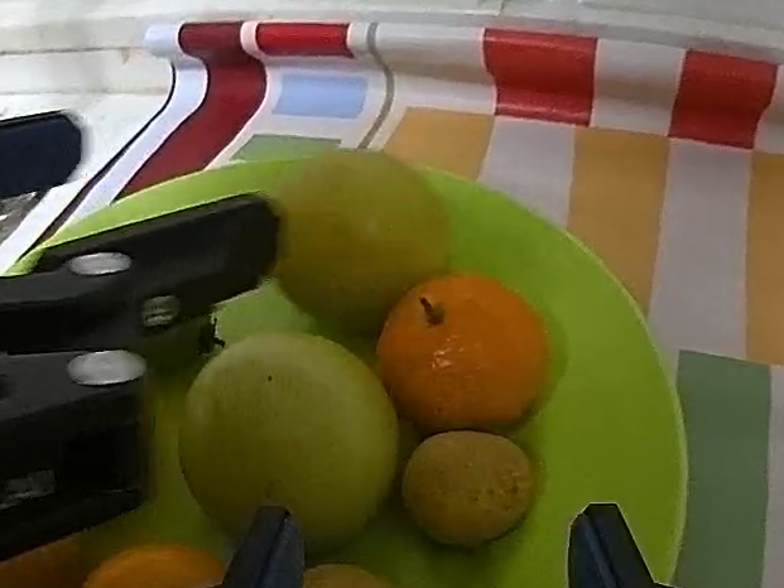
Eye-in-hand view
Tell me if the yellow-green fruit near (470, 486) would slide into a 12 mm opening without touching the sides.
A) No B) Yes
A
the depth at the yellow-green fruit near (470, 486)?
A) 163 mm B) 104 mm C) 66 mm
A
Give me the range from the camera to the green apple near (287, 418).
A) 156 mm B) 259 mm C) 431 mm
A
